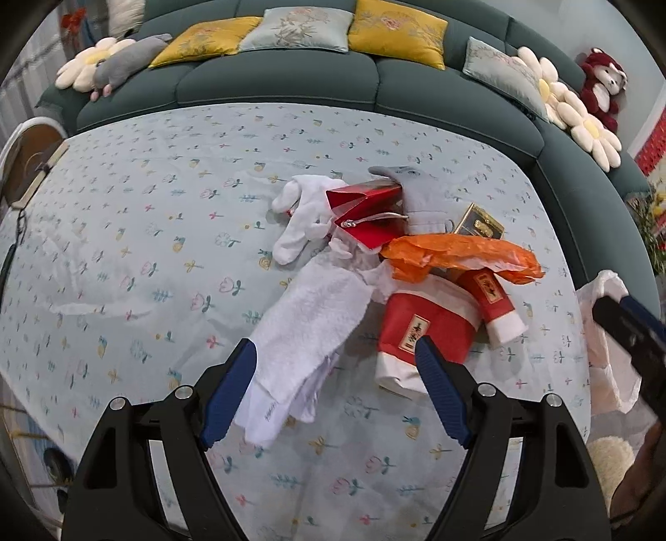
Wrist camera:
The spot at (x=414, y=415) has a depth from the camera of 17cm.
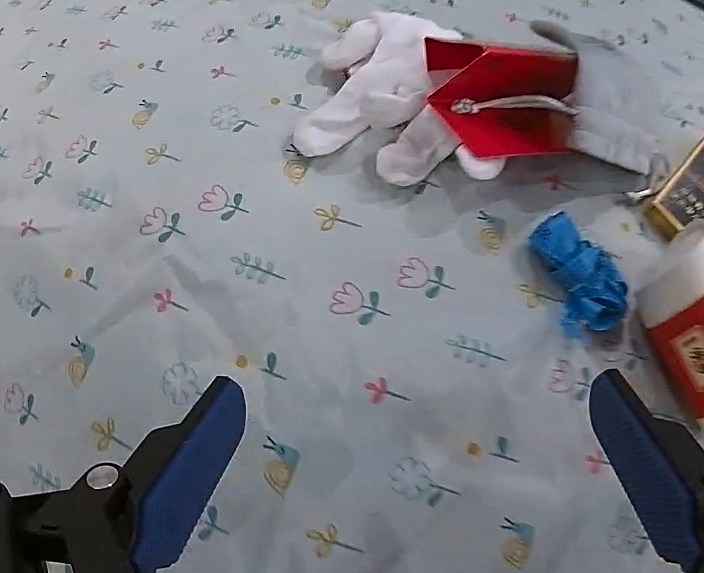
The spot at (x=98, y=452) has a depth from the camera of 17cm.
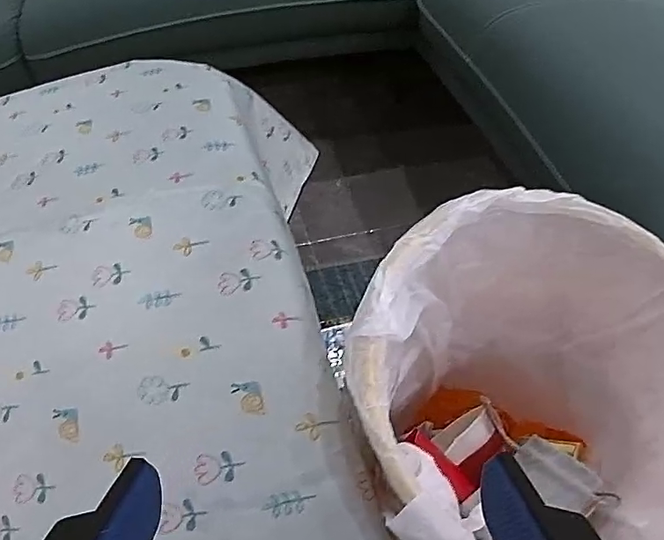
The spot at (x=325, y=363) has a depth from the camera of 28cm.
